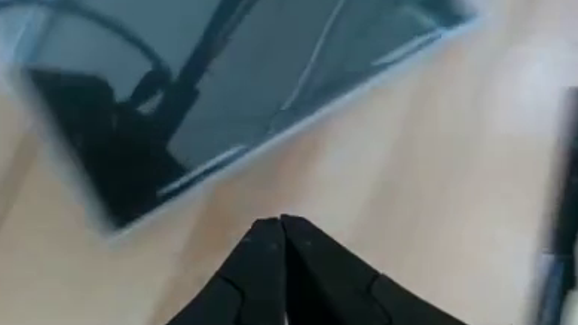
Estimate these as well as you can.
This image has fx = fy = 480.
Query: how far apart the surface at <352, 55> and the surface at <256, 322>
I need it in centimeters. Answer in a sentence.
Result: Taking depth into account, the surface at <352, 55> and the surface at <256, 322> are 9.5 centimeters apart.
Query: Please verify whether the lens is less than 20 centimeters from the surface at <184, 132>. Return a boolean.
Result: True
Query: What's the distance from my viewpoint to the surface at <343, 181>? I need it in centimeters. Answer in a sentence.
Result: The depth of the surface at <343, 181> is 14.2 centimeters.
